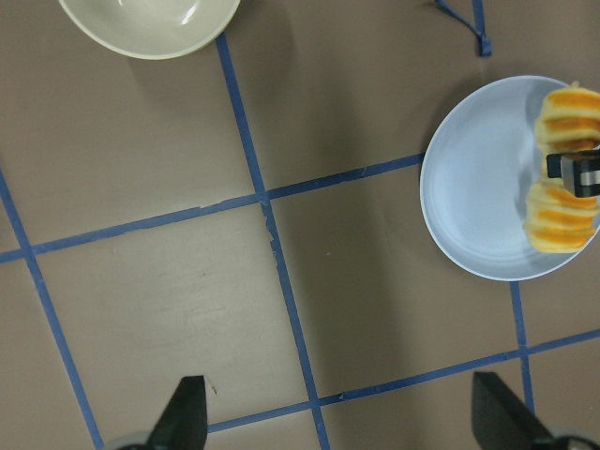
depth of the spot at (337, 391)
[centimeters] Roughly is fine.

49 centimeters

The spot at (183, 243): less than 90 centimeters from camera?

Yep

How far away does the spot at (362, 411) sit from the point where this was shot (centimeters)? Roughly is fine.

49 centimeters

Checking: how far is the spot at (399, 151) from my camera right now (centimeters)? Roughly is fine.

44 centimeters

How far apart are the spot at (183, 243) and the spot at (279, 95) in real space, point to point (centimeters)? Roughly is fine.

18 centimeters

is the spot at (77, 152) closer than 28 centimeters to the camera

Nope

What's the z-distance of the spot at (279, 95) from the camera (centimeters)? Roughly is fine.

42 centimeters

